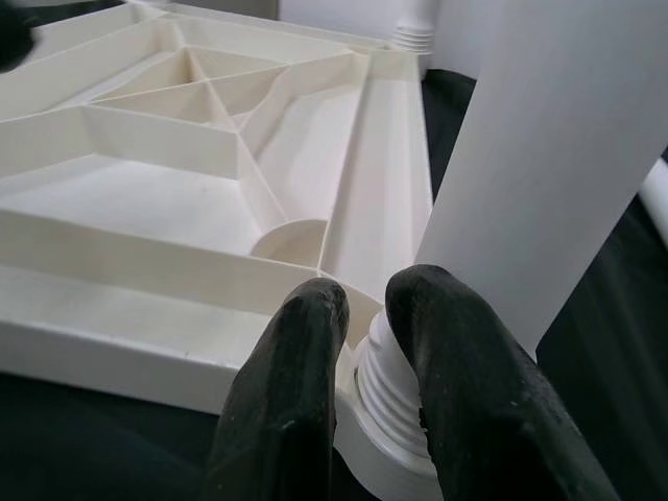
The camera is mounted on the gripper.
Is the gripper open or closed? Partly open
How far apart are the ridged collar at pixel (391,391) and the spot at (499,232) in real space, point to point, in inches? about 1.9 inches
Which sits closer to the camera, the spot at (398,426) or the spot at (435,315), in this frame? the spot at (435,315)
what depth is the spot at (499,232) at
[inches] about 3.2 inches
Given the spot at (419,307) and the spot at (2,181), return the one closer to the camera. the spot at (419,307)
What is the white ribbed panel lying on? A dark cloth-like surface
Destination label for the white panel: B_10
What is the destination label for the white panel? B_10
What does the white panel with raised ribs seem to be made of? Plastic
